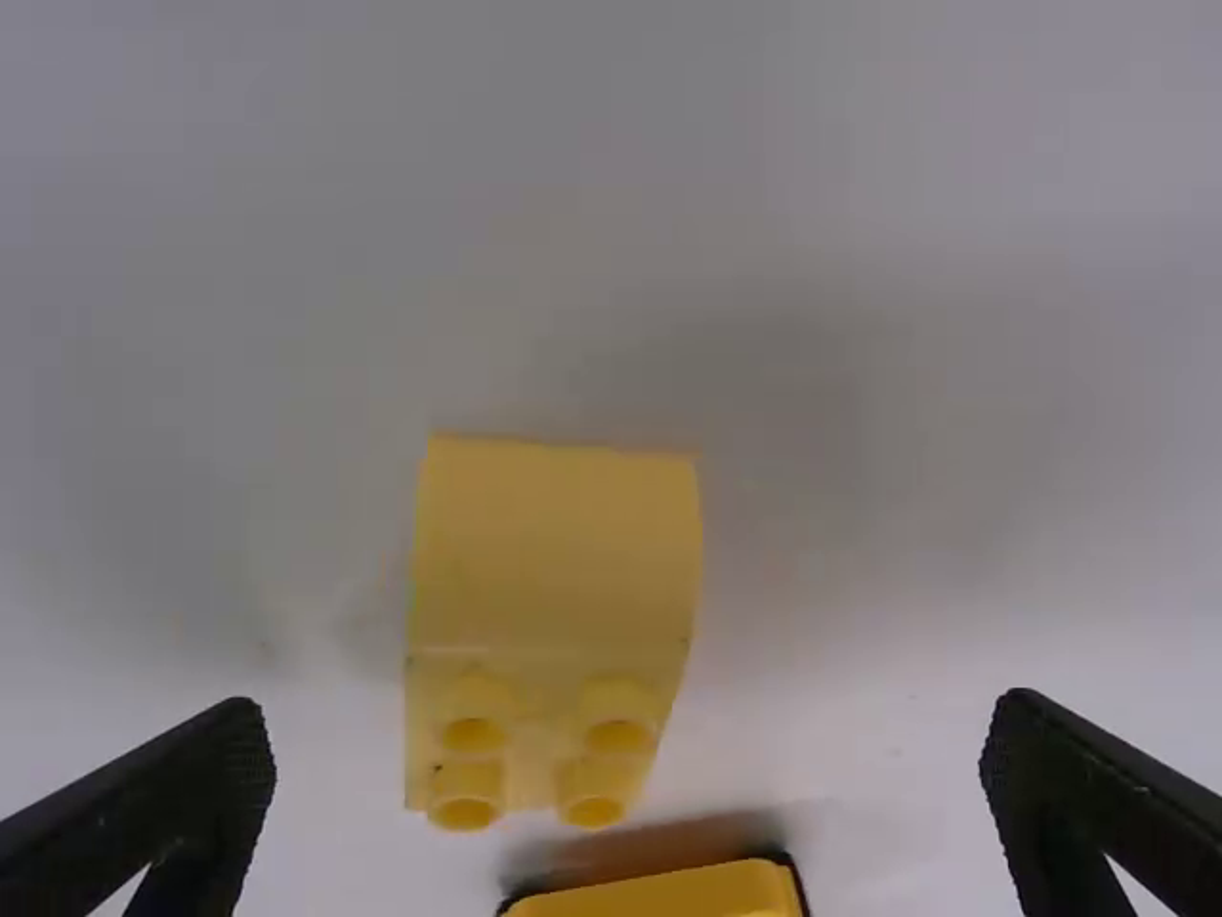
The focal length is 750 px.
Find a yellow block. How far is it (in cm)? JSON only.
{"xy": [558, 553], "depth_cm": 8.3}
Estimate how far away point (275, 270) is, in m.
0.074
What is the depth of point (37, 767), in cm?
11.7
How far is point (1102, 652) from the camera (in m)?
0.129
